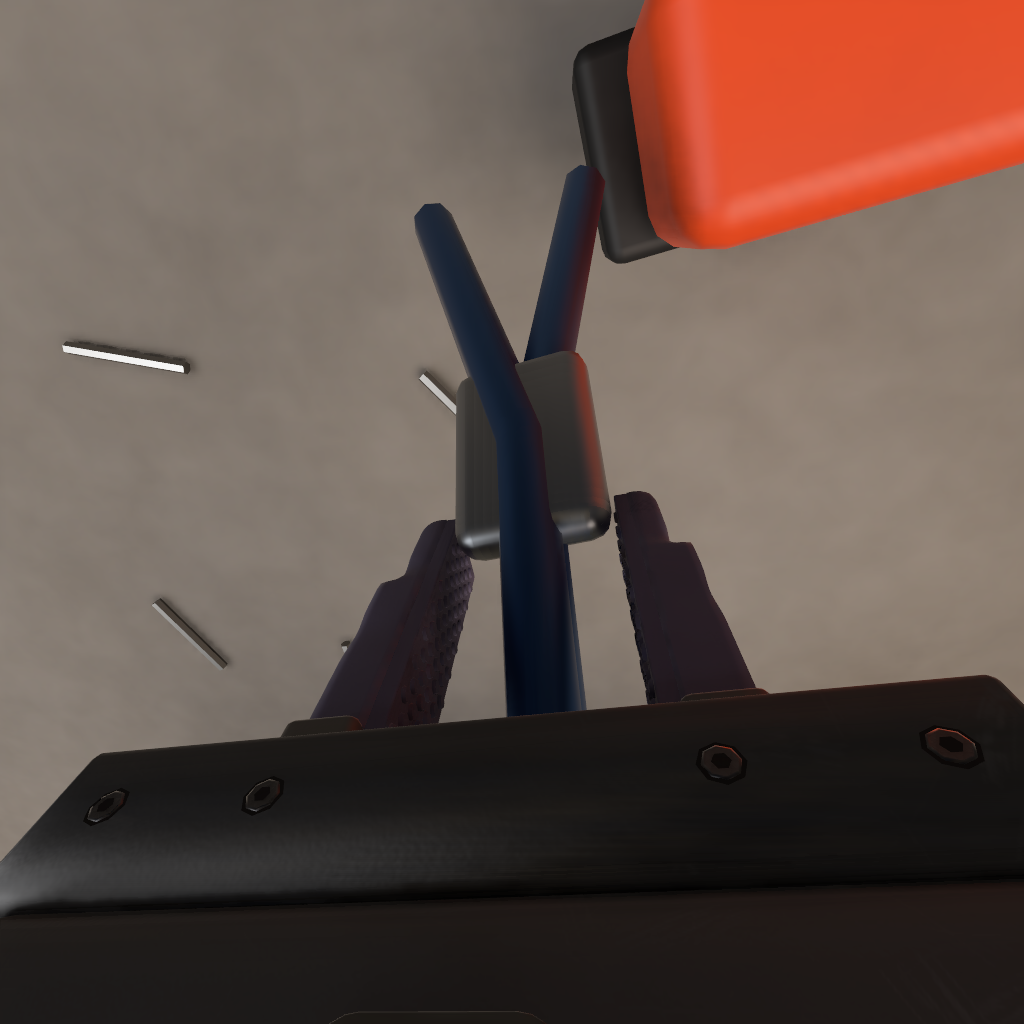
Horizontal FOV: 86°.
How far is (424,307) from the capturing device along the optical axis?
401 millimetres

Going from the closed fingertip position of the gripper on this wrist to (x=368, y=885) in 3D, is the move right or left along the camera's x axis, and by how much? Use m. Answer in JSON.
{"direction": "left", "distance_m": 0.021}

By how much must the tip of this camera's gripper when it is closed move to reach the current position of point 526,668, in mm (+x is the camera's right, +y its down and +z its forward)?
(-5, 24, -44)

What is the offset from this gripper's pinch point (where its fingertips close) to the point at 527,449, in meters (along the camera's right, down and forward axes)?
(-0.004, -0.023, -0.015)

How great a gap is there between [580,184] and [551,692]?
17.8 centimetres

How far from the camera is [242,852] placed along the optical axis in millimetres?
56

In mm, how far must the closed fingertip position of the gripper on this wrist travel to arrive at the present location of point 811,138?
154

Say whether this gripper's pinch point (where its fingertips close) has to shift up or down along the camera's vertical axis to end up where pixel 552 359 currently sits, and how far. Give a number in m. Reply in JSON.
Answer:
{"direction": "up", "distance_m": 0.050}

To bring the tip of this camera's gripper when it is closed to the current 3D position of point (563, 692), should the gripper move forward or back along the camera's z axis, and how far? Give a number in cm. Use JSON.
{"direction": "back", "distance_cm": 4.6}

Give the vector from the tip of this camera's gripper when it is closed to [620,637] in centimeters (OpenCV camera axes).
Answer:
(9.6, 11.4, 37.1)

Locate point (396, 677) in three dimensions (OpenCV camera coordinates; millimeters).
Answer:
(-20, 29, 96)

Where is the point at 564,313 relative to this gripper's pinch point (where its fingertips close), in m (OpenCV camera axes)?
(0.008, -0.068, 0.015)

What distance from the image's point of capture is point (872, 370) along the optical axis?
1.299 ft

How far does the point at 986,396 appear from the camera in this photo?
0.398 m

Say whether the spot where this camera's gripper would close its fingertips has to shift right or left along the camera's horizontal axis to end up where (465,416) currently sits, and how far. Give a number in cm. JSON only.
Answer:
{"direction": "left", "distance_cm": 2.1}

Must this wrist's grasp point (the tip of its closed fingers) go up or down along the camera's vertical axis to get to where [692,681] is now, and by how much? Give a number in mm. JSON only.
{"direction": "down", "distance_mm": 18}

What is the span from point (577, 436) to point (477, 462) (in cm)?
2.7

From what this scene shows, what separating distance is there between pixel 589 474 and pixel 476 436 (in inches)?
1.37

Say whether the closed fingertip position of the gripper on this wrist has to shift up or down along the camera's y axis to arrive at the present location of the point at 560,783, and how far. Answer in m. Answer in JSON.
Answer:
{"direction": "down", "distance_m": 0.021}

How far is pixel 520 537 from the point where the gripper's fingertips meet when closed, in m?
0.029
